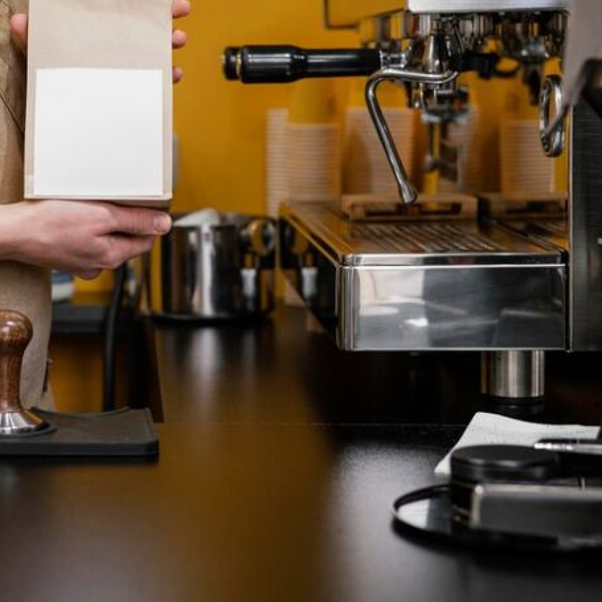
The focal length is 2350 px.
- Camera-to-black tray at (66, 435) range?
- about 1.61 m
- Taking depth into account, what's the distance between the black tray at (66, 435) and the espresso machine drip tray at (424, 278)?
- about 0.42 m
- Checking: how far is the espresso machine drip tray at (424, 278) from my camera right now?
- about 1.90 m
